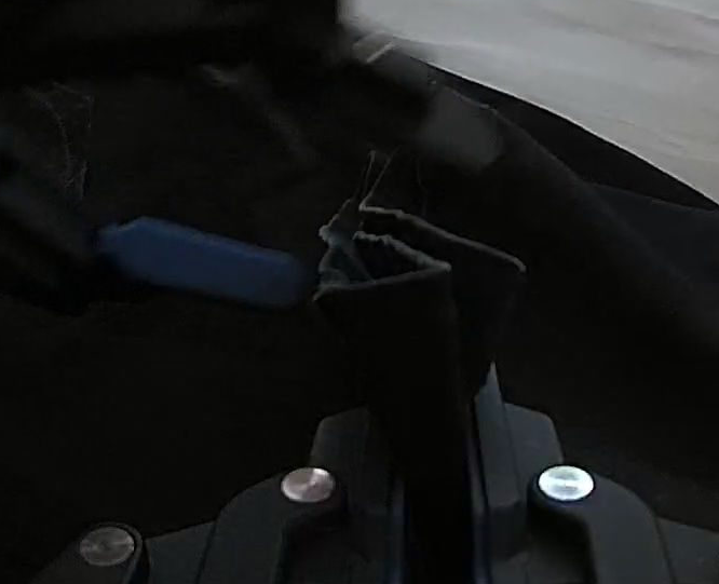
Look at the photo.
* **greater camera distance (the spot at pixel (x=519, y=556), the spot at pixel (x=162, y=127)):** spot at pixel (x=162, y=127)
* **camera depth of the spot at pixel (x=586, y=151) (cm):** 26.6
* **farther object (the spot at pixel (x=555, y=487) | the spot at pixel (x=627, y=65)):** spot at pixel (x=627, y=65)
